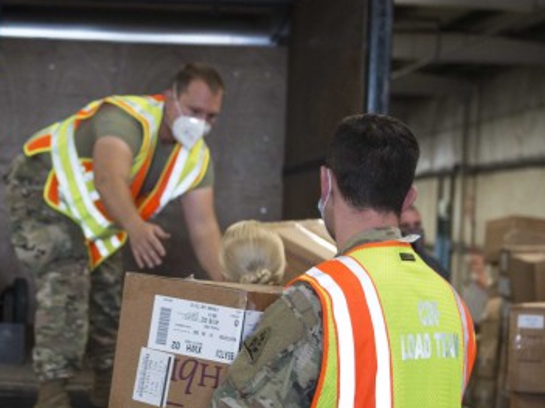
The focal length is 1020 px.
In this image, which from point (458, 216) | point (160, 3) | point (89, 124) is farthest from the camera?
point (458, 216)

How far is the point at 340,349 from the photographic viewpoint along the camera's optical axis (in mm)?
1774

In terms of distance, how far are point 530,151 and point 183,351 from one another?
14.5 metres

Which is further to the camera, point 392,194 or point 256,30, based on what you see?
point 256,30

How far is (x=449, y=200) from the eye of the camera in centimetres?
1960

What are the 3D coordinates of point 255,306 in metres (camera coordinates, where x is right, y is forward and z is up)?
(-0.03, 2.07, -0.21)

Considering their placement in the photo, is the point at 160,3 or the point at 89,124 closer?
the point at 89,124

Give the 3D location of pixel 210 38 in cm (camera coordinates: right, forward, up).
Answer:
(-34, 560, 90)

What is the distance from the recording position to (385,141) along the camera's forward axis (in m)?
1.92

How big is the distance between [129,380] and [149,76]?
355 centimetres

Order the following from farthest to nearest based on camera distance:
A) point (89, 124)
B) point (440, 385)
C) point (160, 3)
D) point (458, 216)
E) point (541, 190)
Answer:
point (458, 216) > point (541, 190) > point (160, 3) > point (89, 124) > point (440, 385)

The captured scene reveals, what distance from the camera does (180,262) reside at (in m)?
5.47

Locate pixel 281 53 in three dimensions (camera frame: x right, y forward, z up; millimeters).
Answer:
(50, 5631, 822)

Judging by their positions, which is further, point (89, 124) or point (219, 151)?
point (219, 151)

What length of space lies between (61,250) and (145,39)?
2.12 meters

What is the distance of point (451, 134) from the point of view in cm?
2027

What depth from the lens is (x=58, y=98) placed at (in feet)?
18.2

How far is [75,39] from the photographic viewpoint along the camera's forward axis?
5.60m

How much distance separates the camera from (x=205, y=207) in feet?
13.2

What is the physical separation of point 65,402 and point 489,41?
12.7 meters

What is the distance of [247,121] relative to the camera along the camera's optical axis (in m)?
5.61

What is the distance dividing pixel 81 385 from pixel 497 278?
399 centimetres

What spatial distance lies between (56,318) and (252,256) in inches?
54.0
